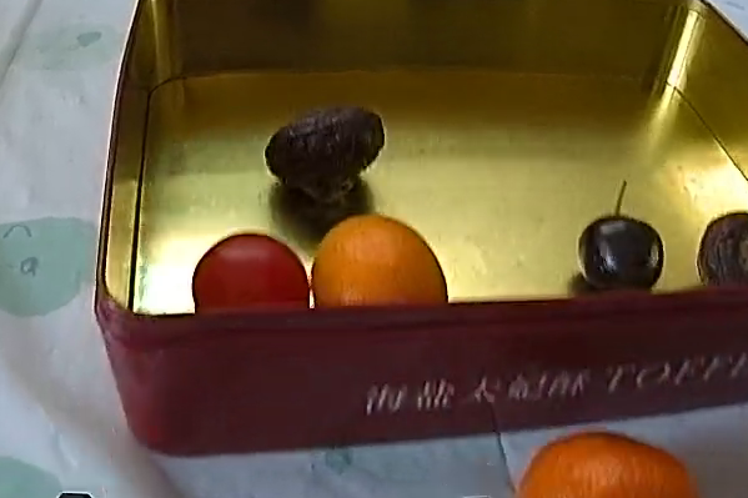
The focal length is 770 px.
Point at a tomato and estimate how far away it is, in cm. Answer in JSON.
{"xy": [250, 273], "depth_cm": 19.8}
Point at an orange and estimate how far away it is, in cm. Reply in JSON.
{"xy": [377, 261], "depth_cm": 19.2}
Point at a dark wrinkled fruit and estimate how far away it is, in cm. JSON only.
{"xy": [325, 149], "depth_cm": 23.4}
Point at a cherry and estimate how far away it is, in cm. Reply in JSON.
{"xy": [621, 255], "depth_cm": 21.1}
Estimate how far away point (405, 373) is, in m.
0.170
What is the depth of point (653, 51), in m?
0.300
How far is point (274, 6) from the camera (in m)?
0.283
